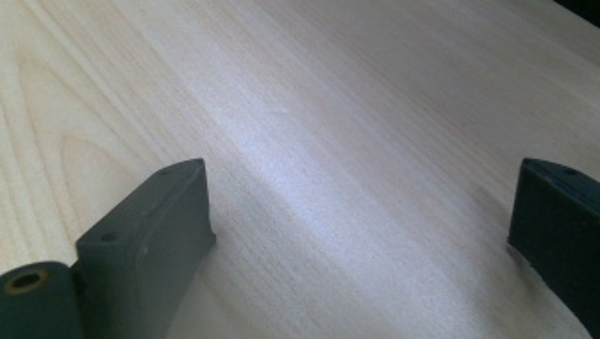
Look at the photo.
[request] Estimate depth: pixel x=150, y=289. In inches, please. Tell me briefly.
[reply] Somewhere near 2.5 inches.
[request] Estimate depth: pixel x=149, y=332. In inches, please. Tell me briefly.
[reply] Somewhere near 2.5 inches.
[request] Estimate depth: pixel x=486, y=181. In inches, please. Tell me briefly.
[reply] Somewhere near 4.2 inches.
